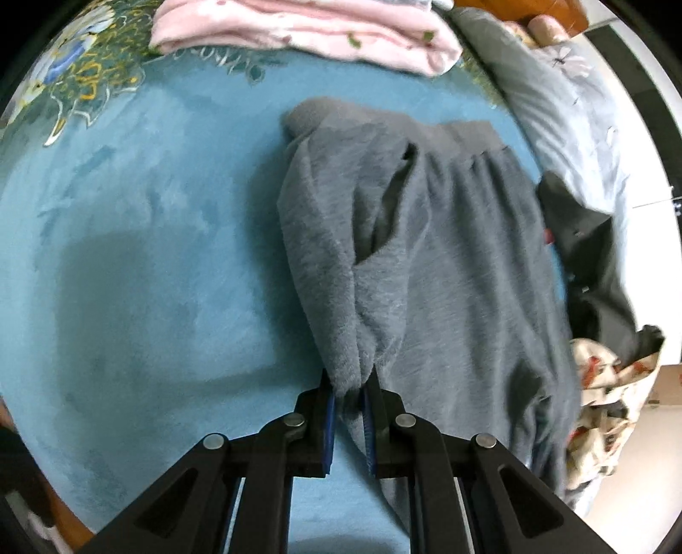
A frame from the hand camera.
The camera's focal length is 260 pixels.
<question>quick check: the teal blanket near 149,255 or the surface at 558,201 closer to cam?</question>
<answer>the teal blanket near 149,255</answer>
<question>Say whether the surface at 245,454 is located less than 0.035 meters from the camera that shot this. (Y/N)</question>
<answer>N</answer>
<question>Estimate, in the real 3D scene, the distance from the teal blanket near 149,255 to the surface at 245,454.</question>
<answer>106 millimeters</answer>
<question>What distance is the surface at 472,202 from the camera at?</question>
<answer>186 millimeters</answer>
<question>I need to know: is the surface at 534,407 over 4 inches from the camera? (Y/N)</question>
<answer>Y</answer>
